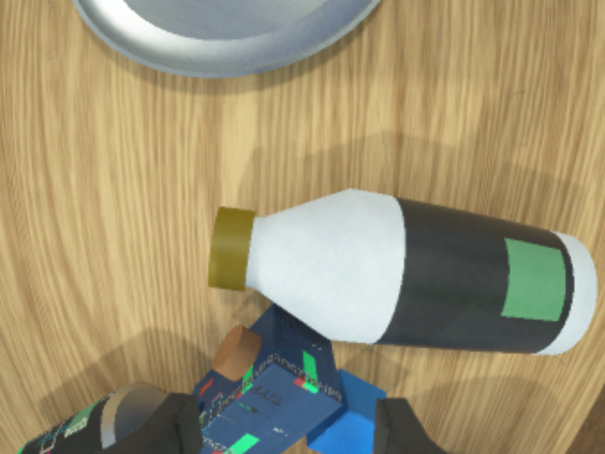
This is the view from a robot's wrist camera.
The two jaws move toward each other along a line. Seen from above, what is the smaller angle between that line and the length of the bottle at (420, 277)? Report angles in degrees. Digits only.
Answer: 11
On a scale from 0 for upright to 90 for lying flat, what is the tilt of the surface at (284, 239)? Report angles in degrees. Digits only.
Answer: 41
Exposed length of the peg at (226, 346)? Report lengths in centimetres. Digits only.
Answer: 1.0
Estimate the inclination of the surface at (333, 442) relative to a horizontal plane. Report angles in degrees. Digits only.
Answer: 1
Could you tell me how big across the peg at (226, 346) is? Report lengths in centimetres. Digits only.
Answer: 2.3
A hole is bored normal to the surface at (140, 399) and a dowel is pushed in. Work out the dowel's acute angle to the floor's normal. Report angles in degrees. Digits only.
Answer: 90
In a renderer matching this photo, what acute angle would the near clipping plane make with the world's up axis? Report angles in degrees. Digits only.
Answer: 70
